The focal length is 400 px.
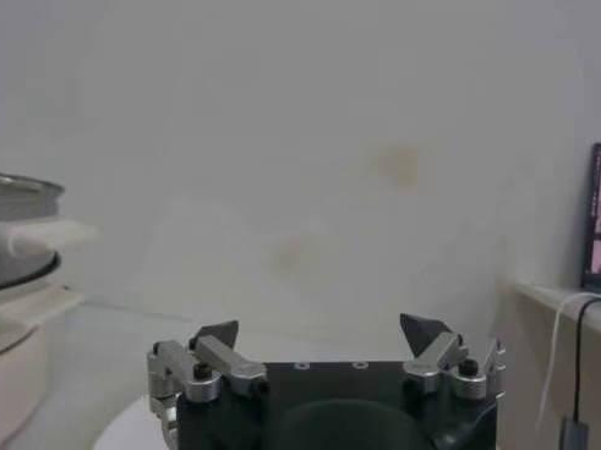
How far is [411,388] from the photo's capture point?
149 mm

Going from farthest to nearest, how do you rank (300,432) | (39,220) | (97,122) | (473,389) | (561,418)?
1. (97,122)
2. (561,418)
3. (39,220)
4. (473,389)
5. (300,432)

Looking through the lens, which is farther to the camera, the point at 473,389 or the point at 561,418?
the point at 561,418

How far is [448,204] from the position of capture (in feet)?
2.33

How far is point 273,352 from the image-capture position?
0.63m

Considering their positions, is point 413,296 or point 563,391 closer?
point 563,391

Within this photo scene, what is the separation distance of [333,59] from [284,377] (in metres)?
0.63

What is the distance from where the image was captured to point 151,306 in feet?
2.31

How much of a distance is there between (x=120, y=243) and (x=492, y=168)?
2.174 ft

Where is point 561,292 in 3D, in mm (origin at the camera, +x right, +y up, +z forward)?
(424, -110, 645)

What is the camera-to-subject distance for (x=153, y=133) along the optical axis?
27.01 inches

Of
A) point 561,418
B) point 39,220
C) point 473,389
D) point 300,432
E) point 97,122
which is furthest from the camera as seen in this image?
point 97,122

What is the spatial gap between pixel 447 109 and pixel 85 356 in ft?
2.21

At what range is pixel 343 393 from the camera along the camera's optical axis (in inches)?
5.79

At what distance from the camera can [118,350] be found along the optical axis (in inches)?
21.61

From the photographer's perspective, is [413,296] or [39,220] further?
[413,296]

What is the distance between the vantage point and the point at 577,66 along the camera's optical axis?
70.5 cm

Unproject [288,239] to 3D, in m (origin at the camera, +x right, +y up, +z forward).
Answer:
(-0.021, -0.025, 0.705)

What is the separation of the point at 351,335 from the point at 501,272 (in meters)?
0.29

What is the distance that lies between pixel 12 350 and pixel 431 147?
2.104ft

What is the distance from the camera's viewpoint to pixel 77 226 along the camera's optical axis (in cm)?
36.2

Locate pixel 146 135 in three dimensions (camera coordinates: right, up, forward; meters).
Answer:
(-0.261, 0.152, 0.686)

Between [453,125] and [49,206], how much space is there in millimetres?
616
